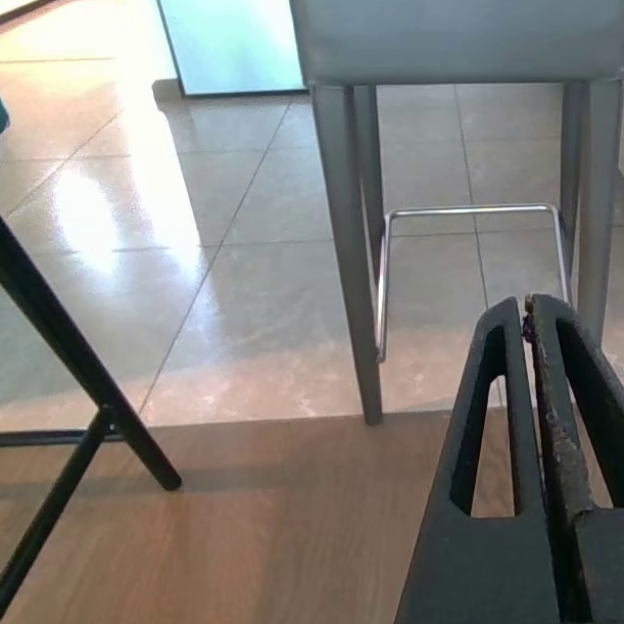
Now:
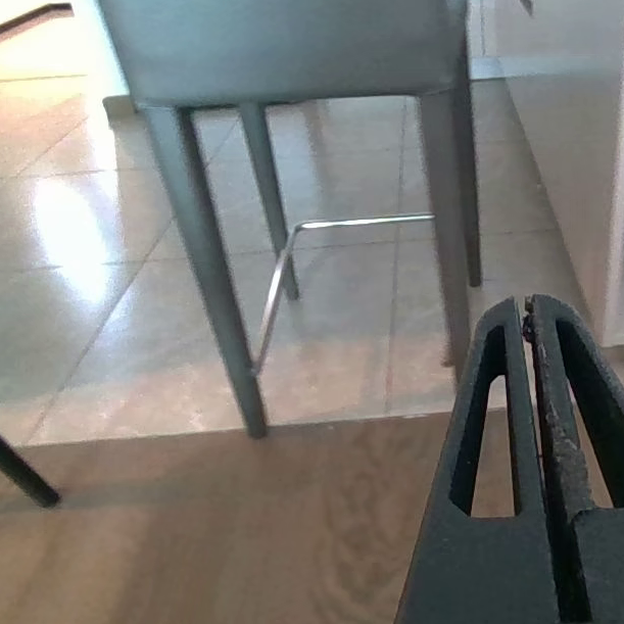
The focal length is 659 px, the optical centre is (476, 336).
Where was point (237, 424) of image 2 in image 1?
[351, 410]
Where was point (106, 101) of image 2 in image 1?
[156, 84]
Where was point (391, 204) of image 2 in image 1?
[464, 195]
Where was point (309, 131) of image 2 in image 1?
hidden
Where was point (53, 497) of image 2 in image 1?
[177, 480]
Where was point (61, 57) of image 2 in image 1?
[95, 39]
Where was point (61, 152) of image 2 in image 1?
[112, 134]
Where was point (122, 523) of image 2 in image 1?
[249, 507]
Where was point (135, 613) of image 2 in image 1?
[280, 597]
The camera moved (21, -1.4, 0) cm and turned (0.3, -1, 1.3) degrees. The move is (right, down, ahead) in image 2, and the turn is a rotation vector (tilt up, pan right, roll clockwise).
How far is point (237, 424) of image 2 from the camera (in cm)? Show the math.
Match in image 1: (351, 410)
Lens distortion: small
Without the rotation = (351, 410) rotated by (-0.3, 1, -1.3) degrees = (365, 416)
Parallax in x = 365 - 237 = 128 px
Pixels from centre = 365 - 476 = -111 px
Depth = (focal length * move right - pixels from centre * move ahead) / parallax = (659 * 21 - (-111) * 0) / 128 = (13839 - 0) / 128 = 13839 / 128 = 108.1 cm
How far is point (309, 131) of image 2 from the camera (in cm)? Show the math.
Match in image 1: hidden, so can't triangulate
Depth by eye ≈ 221.0 cm
